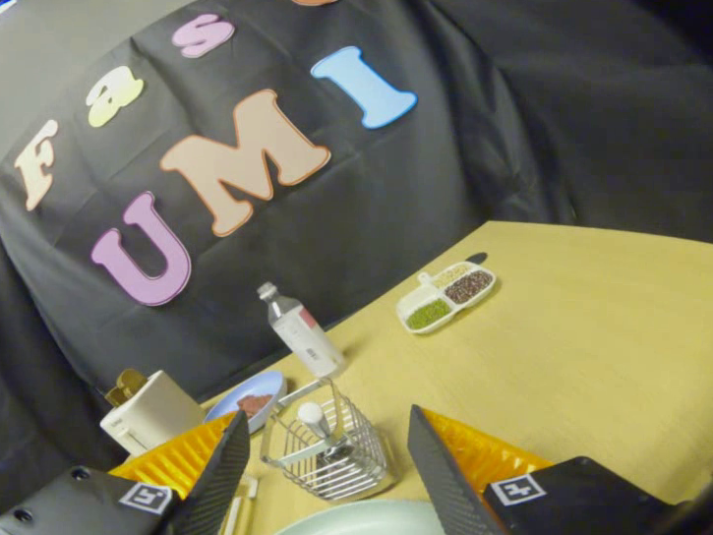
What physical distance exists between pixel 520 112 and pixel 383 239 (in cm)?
58.6

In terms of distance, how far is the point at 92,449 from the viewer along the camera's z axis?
1.910ft

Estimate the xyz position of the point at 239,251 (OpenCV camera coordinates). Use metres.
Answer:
(-0.307, -0.052, 0.809)

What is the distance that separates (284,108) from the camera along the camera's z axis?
734 millimetres

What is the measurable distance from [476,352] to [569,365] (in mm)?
123

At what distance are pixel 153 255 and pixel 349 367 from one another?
0.68 m

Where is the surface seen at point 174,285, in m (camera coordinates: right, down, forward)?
(-0.517, 0.052, 0.815)

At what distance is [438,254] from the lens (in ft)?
2.61

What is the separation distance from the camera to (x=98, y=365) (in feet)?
2.67

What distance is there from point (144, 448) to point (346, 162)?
0.85 meters

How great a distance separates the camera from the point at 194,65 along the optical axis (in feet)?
2.22

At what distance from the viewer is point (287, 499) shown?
253 mm

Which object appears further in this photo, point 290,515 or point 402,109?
point 402,109

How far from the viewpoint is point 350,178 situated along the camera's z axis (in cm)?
78.0

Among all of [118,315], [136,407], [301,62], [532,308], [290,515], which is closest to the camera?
[290,515]

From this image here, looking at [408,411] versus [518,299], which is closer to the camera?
[408,411]

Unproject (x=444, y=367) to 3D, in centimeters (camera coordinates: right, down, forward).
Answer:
(10.6, 13.4, 35.6)

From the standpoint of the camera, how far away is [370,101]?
0.73m

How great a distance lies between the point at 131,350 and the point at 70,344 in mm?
294

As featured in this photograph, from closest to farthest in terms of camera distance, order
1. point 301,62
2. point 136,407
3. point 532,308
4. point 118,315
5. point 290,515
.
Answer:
point 290,515, point 532,308, point 136,407, point 301,62, point 118,315

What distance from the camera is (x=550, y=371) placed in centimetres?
24.9

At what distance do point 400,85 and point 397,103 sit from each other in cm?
7.1
